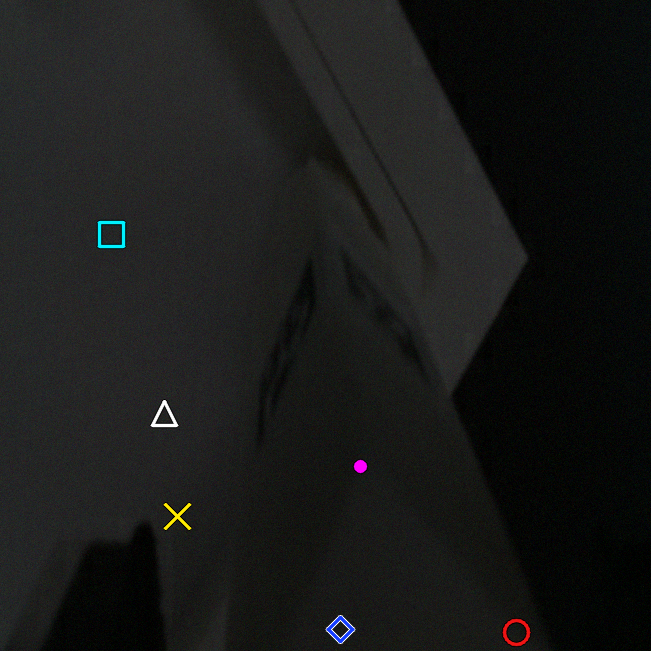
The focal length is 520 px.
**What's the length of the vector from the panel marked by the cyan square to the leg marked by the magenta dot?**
14.5 centimeters.

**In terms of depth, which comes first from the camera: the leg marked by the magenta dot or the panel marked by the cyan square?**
The leg.

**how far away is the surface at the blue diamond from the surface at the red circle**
2.1 centimeters.

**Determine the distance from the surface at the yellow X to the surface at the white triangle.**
2.4 centimeters.

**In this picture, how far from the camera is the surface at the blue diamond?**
5.8 centimeters.

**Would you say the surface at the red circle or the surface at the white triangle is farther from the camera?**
The surface at the white triangle.

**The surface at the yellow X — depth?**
19.8 centimeters.

